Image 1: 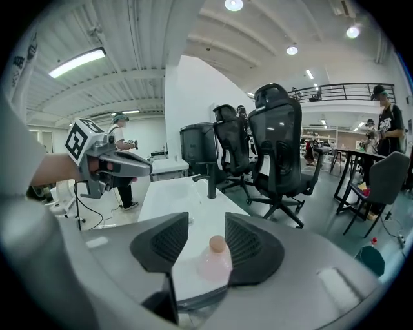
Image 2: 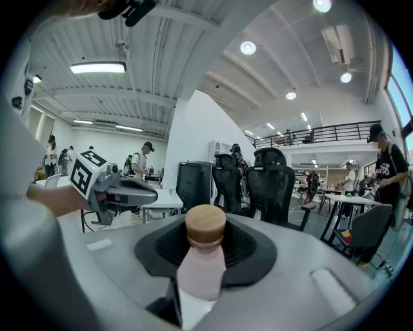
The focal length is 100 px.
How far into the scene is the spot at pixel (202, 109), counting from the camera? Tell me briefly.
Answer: About 2.85 m.
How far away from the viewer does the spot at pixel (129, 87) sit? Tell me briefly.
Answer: Approximately 1.55 m.
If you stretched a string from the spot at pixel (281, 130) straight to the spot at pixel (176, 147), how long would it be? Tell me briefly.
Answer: roughly 5.99 m
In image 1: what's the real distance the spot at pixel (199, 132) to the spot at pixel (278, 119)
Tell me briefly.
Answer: approx 1.07 m
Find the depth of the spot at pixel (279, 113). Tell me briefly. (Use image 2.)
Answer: 4.35 m from the camera.
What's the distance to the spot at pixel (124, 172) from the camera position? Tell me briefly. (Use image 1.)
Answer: Roughly 0.16 m.
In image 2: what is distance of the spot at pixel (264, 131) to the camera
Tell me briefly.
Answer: Looks like 5.69 m.
